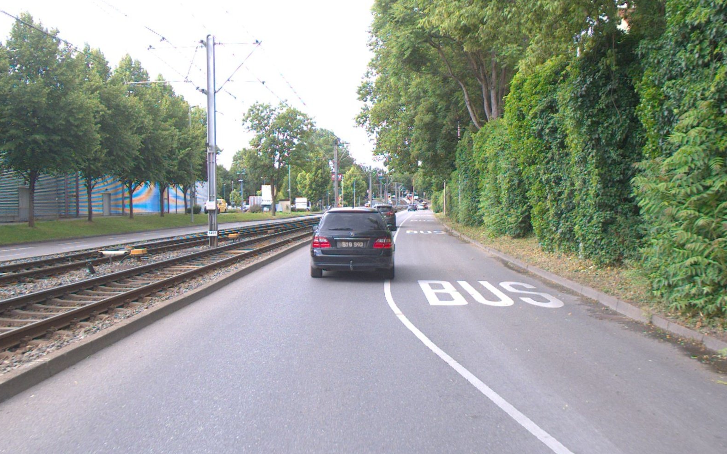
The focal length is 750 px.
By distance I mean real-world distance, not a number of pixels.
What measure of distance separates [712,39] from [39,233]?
4281cm

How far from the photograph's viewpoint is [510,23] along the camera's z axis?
1104 cm

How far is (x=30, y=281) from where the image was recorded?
1523cm

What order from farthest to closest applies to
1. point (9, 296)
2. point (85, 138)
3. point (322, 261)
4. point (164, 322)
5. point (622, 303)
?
point (85, 138)
point (322, 261)
point (9, 296)
point (622, 303)
point (164, 322)

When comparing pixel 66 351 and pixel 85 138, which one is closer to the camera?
pixel 66 351

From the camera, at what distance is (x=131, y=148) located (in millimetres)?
56398

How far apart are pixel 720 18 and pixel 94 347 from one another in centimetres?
749

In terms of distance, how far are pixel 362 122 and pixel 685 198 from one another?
57.6 metres

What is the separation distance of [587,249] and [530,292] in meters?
3.38

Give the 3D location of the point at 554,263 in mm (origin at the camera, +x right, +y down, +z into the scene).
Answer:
(4413, 800, 17464)

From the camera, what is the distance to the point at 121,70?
64.0 meters

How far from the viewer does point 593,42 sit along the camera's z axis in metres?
15.5

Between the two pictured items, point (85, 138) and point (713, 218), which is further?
point (85, 138)

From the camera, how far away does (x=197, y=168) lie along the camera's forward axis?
74450 millimetres

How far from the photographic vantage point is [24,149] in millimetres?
43460

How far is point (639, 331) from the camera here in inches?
369

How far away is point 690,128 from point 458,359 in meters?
4.45

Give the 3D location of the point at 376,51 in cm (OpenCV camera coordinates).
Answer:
(108, -1384, 6131)

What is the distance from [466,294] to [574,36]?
5.52 meters

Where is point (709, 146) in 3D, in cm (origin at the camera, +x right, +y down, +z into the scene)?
(404, -90, 881)

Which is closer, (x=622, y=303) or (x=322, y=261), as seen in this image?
(x=622, y=303)

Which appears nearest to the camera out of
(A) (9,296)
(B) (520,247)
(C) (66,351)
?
(C) (66,351)

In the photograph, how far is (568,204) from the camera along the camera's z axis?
60.2ft
